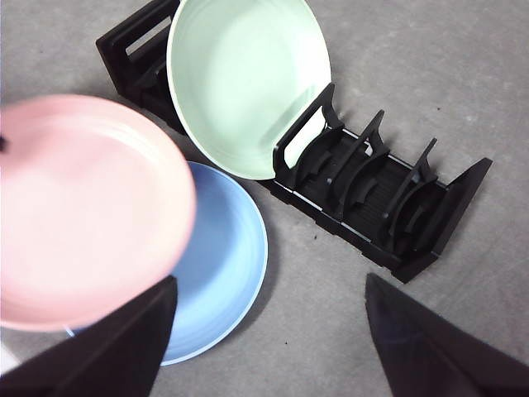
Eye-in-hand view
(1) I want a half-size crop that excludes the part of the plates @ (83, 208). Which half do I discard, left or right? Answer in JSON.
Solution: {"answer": "left"}
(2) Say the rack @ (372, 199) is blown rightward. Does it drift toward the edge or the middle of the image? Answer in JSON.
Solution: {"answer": "the edge"}
